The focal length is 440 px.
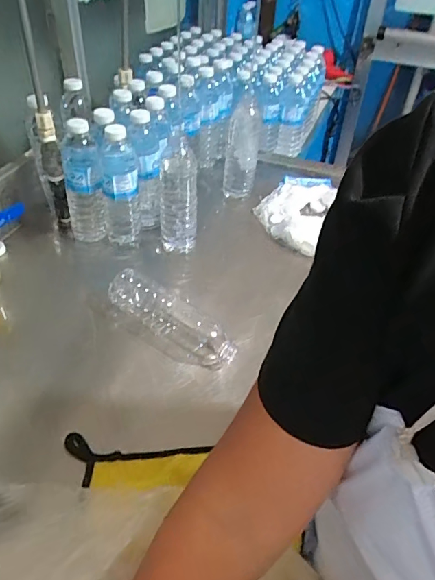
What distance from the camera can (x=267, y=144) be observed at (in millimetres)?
1068

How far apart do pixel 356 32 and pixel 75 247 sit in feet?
4.579

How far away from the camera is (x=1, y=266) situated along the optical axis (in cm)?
71.6

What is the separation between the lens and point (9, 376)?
0.581 meters

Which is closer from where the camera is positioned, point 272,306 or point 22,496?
point 22,496

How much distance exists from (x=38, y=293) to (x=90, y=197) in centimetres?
17.7

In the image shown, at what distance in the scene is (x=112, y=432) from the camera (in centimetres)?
52.3

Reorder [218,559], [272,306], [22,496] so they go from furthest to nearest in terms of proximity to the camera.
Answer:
[272,306], [22,496], [218,559]

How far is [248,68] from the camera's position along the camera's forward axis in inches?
42.03

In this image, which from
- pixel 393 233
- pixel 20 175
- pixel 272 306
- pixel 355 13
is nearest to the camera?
pixel 393 233

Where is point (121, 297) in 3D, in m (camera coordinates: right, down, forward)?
(-0.142, 0.011, 0.657)

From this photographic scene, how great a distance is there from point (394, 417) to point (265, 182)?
963 mm

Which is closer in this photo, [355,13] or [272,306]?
[272,306]

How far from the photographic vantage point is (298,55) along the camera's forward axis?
3.786 ft

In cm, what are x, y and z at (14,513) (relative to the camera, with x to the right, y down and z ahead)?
(-18.9, 20.8, 41.2)

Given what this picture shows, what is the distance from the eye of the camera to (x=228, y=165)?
86.4cm

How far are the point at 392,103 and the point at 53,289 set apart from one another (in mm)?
2484

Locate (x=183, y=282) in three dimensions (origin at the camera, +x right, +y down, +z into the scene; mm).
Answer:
(-56, -13, 724)

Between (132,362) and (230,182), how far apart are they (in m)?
0.463

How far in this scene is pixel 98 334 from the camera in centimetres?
64.2

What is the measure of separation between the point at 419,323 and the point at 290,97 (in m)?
0.940

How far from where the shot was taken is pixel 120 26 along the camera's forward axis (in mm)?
1108

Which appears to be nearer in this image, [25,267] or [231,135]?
[25,267]
